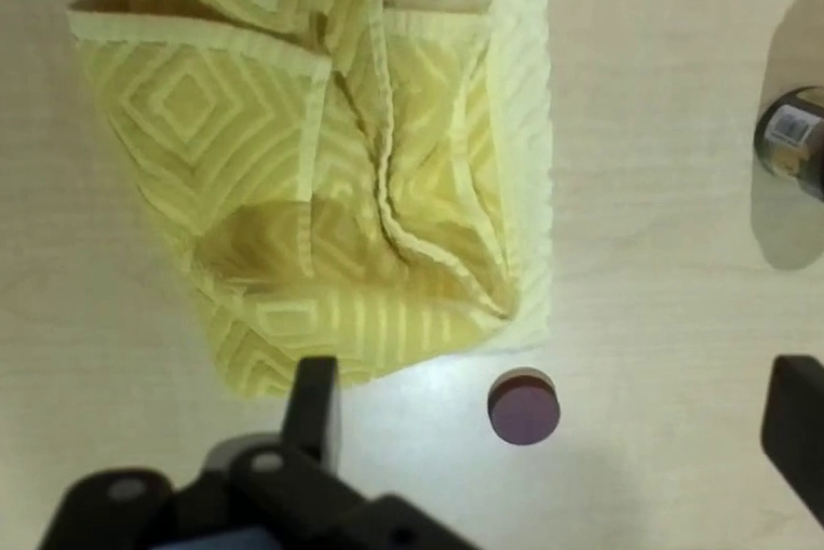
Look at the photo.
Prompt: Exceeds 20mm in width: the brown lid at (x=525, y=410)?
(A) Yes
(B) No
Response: A

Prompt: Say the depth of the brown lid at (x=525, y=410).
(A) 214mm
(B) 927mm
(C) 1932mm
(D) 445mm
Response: D

